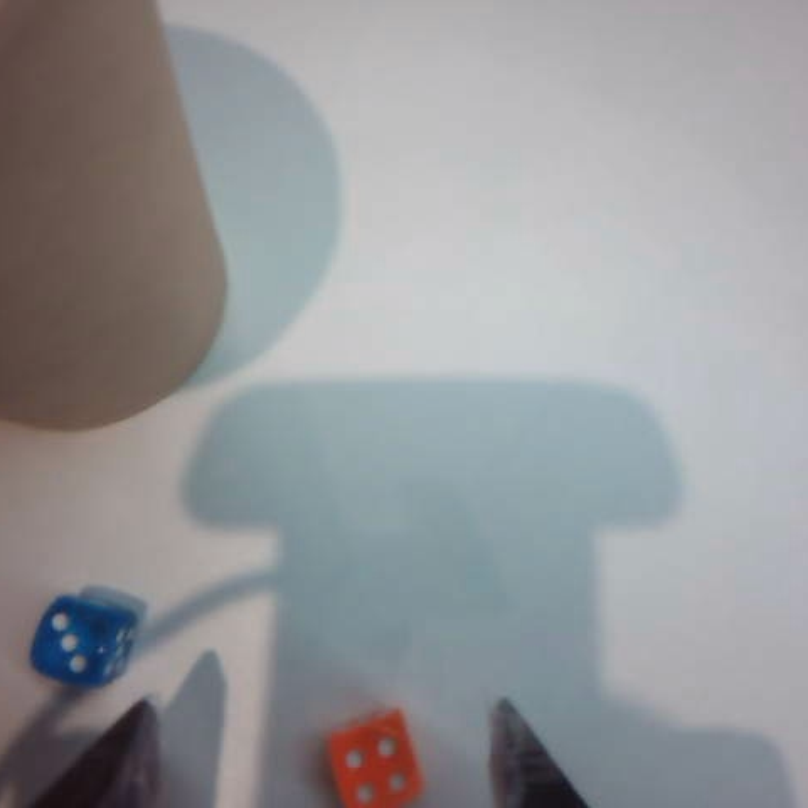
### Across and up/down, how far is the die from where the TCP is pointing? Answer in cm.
right 0.6 / down 2.4

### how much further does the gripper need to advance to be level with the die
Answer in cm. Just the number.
0.8

